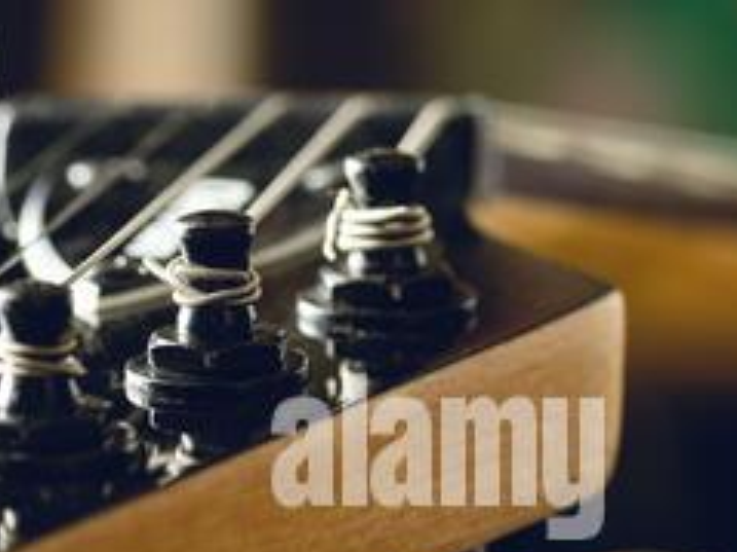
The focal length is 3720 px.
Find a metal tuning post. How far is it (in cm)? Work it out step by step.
Location: (41, 424)
Edges: (23, 282), (53, 525)
Size in pixels = √((53 - 23)² + (525 - 282)²) = 245 px
True size ≈ 2.3 cm
Depth = focal length · true size / size in pixels = 3720 · 2.3 / 245 = 34.9 cm
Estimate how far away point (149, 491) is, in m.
0.347
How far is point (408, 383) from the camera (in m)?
0.382
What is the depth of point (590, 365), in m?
0.413
